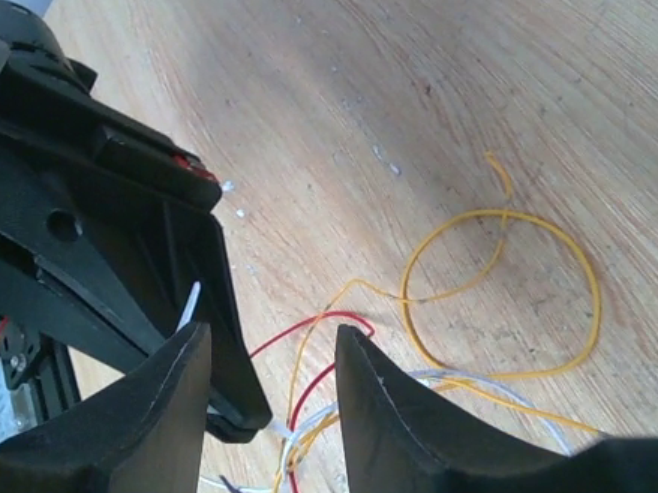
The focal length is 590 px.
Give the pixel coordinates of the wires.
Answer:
(324, 415)

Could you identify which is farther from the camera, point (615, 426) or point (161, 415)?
point (615, 426)

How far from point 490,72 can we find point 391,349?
0.446 ft

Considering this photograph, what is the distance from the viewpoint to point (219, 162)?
390 mm

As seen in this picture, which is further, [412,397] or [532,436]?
[532,436]

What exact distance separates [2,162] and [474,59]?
21.4cm

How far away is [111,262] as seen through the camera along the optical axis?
16.3 centimetres

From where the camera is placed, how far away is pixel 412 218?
28.7 centimetres

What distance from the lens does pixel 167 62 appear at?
17.92 inches

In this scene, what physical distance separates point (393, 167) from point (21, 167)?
0.187 metres

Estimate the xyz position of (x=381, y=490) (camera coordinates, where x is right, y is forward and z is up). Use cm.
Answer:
(0.8, 8.4, -3.5)

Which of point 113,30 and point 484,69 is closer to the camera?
point 484,69

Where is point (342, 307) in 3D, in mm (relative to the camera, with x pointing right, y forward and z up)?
(7, 302, -32)

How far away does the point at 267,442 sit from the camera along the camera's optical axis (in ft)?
1.034

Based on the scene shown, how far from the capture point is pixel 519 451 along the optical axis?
7.2 cm

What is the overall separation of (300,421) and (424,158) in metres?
0.148

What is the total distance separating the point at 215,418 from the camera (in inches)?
6.63

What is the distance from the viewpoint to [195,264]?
203 millimetres
